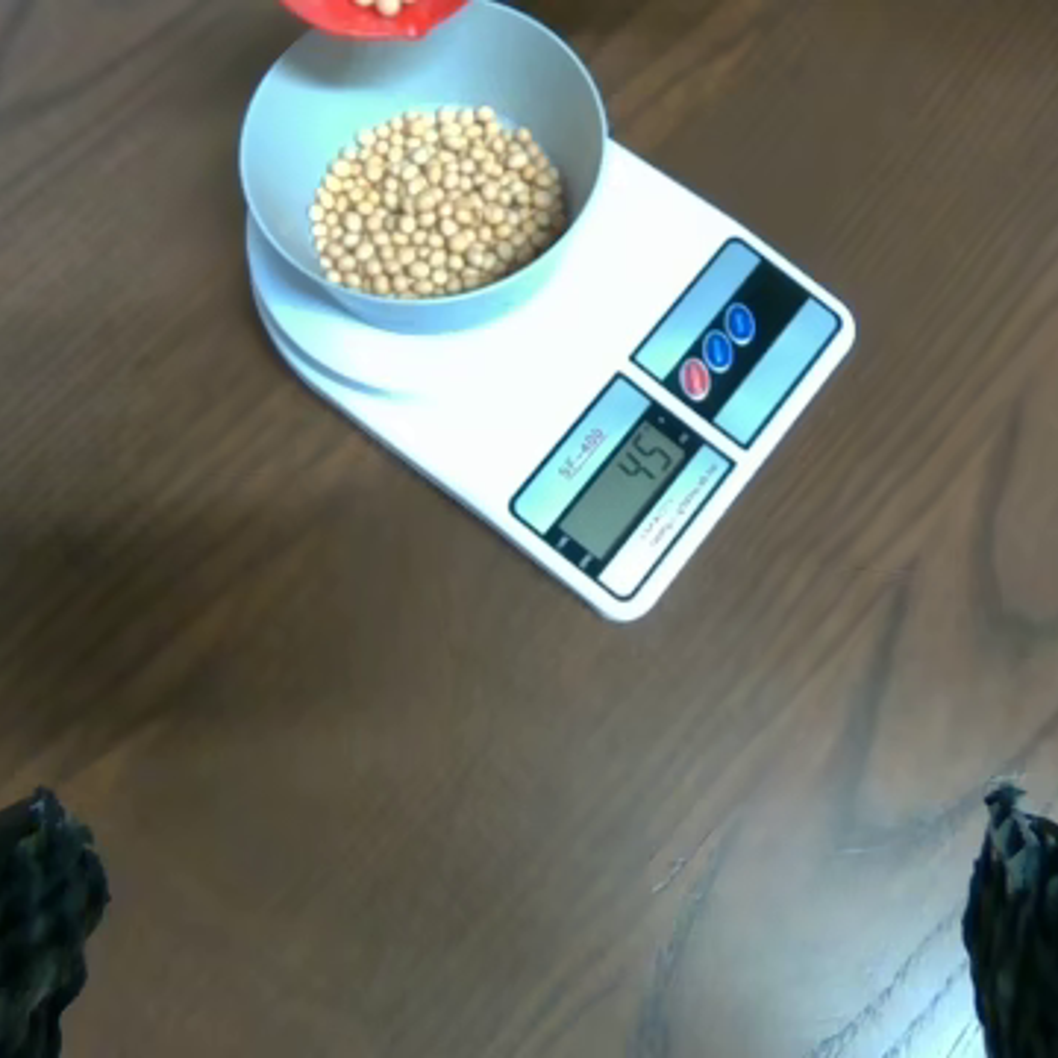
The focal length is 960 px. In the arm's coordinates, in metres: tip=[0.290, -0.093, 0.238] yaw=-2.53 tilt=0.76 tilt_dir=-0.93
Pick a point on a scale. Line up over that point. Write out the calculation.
Scale: at (747, 318)
Where the gripper would land: (553, 843)
Gap right in the picture ≈ 0.073 m
Gap up in the picture ≈ 0.189 m
Picture right, in the arm's axes = (cos(yaw), sin(yaw)) = (cos(-2.53), sin(-2.53)) = (-0.819, -0.574)
Picture up, in the arm's axes = (-sin(yaw), cos(yaw)) = (0.574, -0.819)
Move = gap right × picture right + gap up × picture up = 0.073 × (-0.819, -0.574) + 0.189 × (0.574, -0.819) = (0.049, -0.197) m
Goal = tip + move = (0.290, -0.093) + (0.049, -0.197) = (0.339, -0.290) m
Length of the move = √(0.049² + (-0.197)²) = 0.203 m
Lined up to begin with (within 0.02 m)? 0.203 ≥ 0.02, so no
